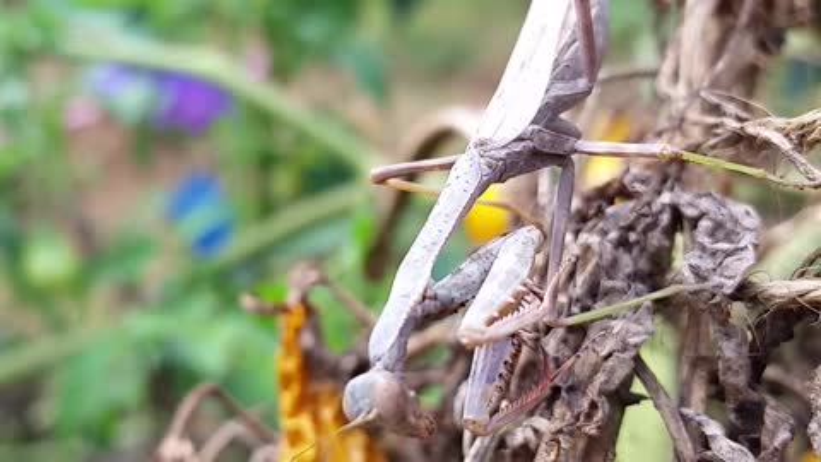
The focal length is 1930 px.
What width must the gripper clear to close on the curled dry leaf @ [717, 238] (mm)? Reply in plain English.
The curled dry leaf @ [717, 238] is roughly 11 millimeters across.
What's the camera's distance to the curled dry leaf @ [717, 238] (mm)? Reply in plain English.
The distance from the camera to the curled dry leaf @ [717, 238] comes out to 210 millimeters.
